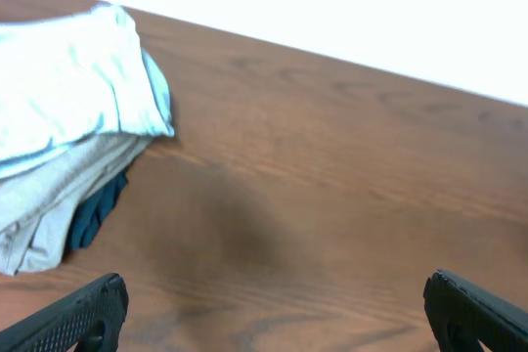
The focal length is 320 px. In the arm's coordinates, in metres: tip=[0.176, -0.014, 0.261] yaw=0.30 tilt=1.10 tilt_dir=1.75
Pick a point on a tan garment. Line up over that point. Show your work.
Tan garment: at (19, 208)
Spot straight below the gripper: below the picture
Gap right in the picture ≈ -0.197 m
Gap up in the picture ≈ 0.120 m
Picture right, in the arm's axes = (cos(yaw), sin(yaw)) = (cos(0.30), sin(0.30)) = (0.955, 0.296)
Picture up, in the arm's axes = (-sin(yaw), cos(yaw)) = (-0.296, 0.955)
Move = gap right * picture right + gap up * picture up = -0.197 * (0.955, 0.296) + 0.120 * (-0.296, 0.955) = (-0.224, 0.056) m
New position = tip + move = (0.176, -0.014) + (-0.224, 0.056) = (-0.048, 0.042) m
Distance to move = sqrt((-0.224)^2 + 0.056^2) = 0.231 m
Already lined up (within 0.02 m)? 0.231 >= 0.02, so no
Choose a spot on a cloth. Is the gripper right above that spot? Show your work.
Cloth: at (61, 68)
Spot straight below the gripper: below the picture
Gap right in the picture ≈ -0.190 m
Gap up in the picture ≈ 0.243 m
Picture right, in the arm's axes = (cos(yaw), sin(yaw)) = (cos(0.30), sin(0.30)) = (0.955, 0.296)
Picture up, in the arm's axes = (-sin(yaw), cos(yaw)) = (-0.296, 0.955)
Move = gap right * picture right + gap up * picture up = -0.190 * (0.955, 0.296) + 0.243 * (-0.296, 0.955) = (-0.253, 0.176) m
New position = tip + move = (0.176, -0.014) + (-0.253, 0.176) = (-0.077, 0.162) m
Distance to move = sqrt((-0.253)^2 + 0.176^2) = 0.308 m
Lined up (within 0.02 m)? 0.308 >= 0.02, so no
